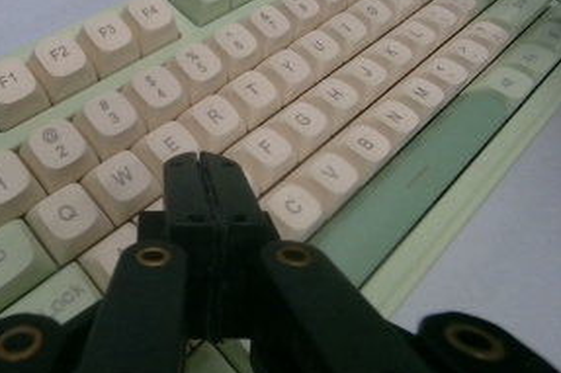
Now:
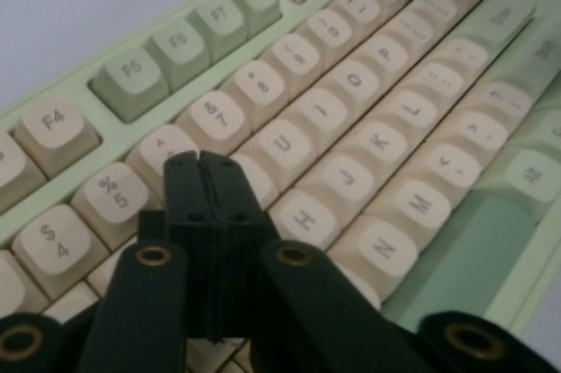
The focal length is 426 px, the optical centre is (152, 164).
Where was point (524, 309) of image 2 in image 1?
[497, 169]
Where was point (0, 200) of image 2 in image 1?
[113, 61]
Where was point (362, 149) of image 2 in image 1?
[378, 55]
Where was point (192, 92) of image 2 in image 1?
[248, 10]
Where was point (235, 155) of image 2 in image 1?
[283, 50]
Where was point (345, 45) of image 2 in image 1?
out of view
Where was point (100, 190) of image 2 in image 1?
[188, 59]
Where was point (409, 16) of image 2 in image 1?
out of view
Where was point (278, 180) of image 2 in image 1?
[315, 69]
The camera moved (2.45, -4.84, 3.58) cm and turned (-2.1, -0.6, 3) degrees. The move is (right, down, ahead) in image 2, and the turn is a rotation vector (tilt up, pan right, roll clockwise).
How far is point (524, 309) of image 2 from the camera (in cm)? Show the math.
Match in image 1: (497, 169)
Lens distortion: small
With the camera's turn undone = (497, 169) rotated by (2.1, 0.6, -3) degrees = (504, 135)
Disparity in y = 135 − 309 = -174 px
Pixels from centre = 135 − 164 = -29 px
Depth = (focal length × move down − pixels from centre × move ahead) ÷ disparity = (426 × (-4.84) − (-29) × 3.58) ÷ (-174) = (-2061.84 − (-103.82)) ÷ (-174) = -1958.02 ÷ (-174) = 11.3 cm
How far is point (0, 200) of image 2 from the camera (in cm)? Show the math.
Match in image 1: (113, 61)
Lens distortion: small
With the camera's turn undone = (113, 61) rotated by (2.1, 0.6, -3) degrees = (111, 47)
Disparity in y = 47 − 200 = -153 px
Pixels from centre = 47 − 164 = -117 px
Depth = (focal length × move down − pixels from centre × move ahead) ÷ disparity = (426 × (-4.84) − (-117) × 3.58) ÷ (-153) = (-2061.84 − (-418.86)) ÷ (-153) = -1642.98 ÷ (-153) = 10.7 cm
